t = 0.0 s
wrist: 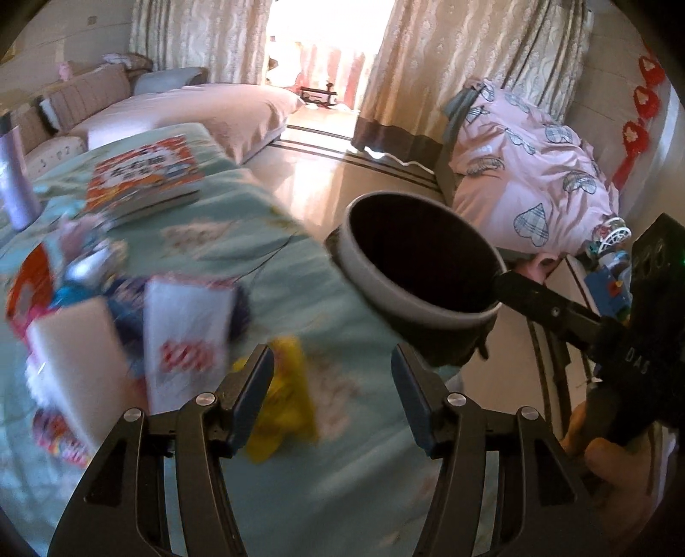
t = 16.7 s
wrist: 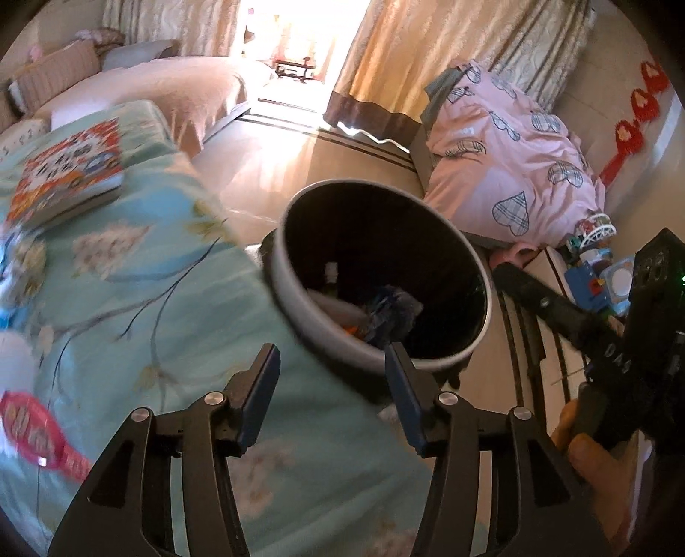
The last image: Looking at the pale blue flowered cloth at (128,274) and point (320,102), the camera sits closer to the pale blue flowered cloth at (128,274).
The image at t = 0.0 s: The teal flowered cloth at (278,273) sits 22.9 centimeters from the camera.
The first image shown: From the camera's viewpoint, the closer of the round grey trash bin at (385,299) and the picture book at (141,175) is the round grey trash bin.
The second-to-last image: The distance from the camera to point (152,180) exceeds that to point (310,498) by 13.5 centimeters.
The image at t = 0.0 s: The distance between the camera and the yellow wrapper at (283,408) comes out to 12.4 centimeters.
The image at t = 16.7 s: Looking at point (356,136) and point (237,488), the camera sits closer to point (237,488).
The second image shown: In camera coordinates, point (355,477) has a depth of 12.3 centimeters.
